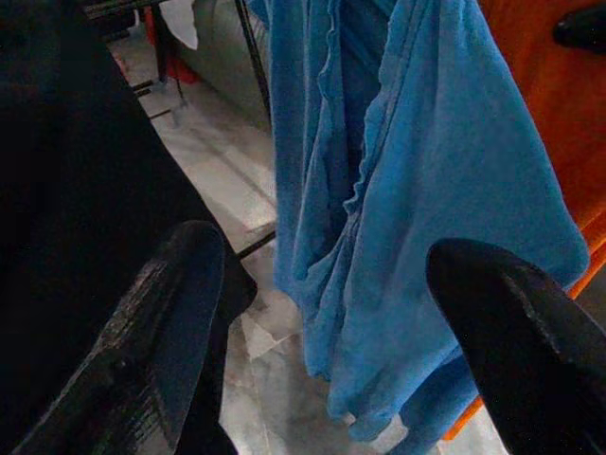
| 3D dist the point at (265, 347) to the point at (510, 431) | 30.7 inches |
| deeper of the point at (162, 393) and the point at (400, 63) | the point at (400, 63) |
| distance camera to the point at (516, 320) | 2.7 inches |
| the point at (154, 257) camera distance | 3.1 inches |
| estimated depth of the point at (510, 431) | 2.7 inches |
